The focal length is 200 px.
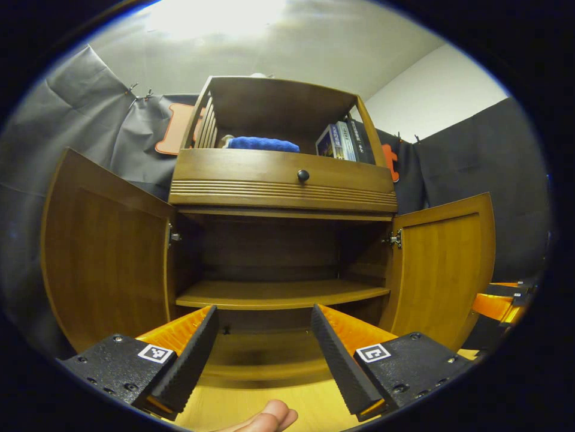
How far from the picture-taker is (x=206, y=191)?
34.2 centimetres

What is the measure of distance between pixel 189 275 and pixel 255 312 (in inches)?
14.16

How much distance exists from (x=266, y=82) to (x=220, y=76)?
169 millimetres

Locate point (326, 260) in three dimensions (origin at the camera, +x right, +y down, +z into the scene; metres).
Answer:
(0.163, 0.201, 0.750)

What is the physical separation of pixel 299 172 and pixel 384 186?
0.774 ft

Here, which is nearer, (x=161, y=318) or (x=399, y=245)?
(x=161, y=318)

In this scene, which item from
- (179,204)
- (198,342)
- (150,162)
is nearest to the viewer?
(198,342)

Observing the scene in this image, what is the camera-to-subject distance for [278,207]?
0.373m

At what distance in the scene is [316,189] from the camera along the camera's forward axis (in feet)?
1.308

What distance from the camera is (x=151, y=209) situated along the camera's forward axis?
24.9cm

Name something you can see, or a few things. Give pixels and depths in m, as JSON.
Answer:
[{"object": "shoe cabinet", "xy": [281, 191], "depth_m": 0.378}, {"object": "blue cloth", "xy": [262, 143], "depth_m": 0.421}, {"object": "small dark knob", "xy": [303, 175], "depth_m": 0.379}]

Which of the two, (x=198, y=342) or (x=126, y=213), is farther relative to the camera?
(x=126, y=213)

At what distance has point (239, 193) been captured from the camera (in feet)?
1.171

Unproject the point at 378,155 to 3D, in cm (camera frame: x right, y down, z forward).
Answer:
(27.8, -20.6, 50.7)

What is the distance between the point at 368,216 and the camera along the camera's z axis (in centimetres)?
42.6

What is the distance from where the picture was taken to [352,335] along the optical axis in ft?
0.297

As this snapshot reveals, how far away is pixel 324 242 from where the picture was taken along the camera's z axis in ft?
2.474

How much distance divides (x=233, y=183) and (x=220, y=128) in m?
0.575
